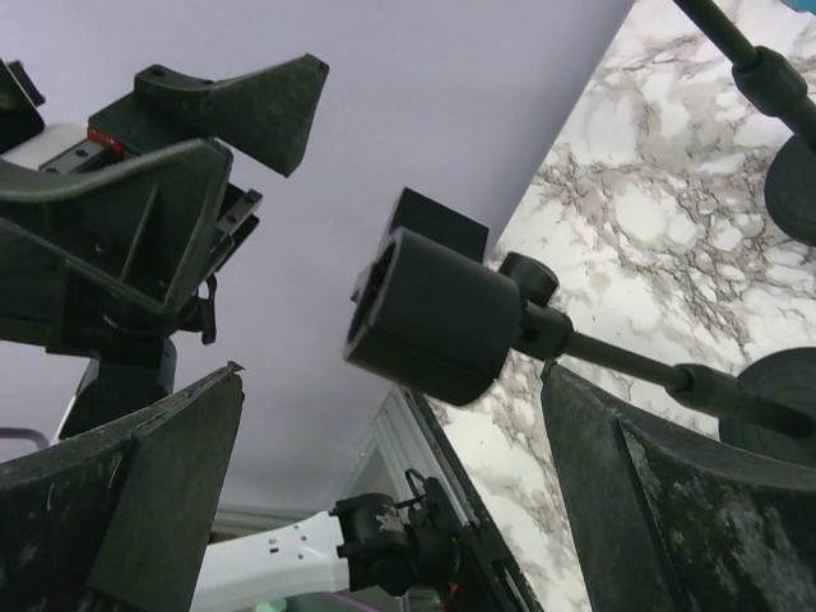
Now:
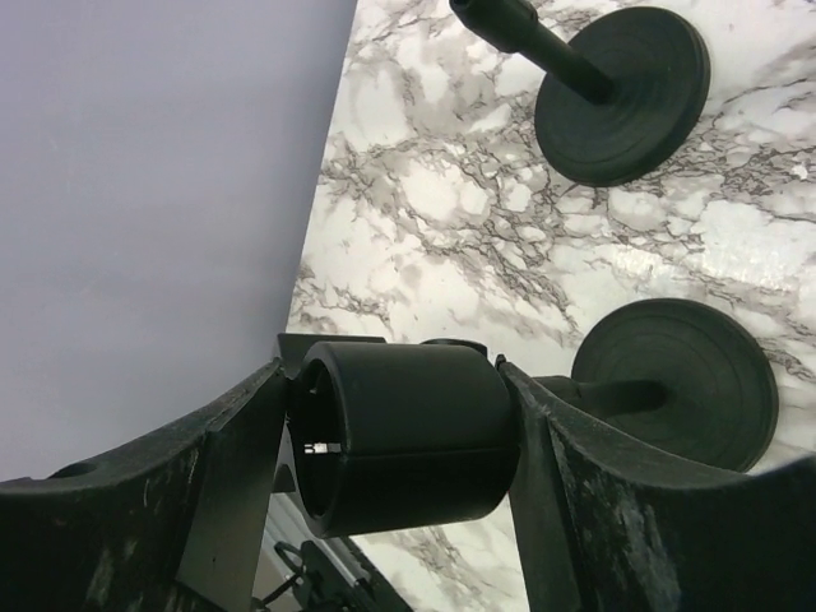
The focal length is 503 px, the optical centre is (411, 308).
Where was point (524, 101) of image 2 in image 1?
[761, 154]
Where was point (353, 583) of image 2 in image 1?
[465, 523]
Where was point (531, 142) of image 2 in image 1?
[756, 192]
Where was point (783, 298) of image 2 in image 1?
out of view
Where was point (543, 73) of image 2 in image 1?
[790, 134]
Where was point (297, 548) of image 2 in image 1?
[423, 478]
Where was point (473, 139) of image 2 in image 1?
[698, 177]
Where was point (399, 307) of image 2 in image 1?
[580, 306]
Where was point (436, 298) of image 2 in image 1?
[618, 307]
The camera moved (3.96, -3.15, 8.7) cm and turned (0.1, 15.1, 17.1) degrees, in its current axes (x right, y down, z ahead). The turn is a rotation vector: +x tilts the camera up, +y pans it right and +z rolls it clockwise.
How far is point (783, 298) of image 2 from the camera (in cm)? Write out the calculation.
In image 1: out of view, so can't triangulate
Estimated depth ≈ 25.1 cm
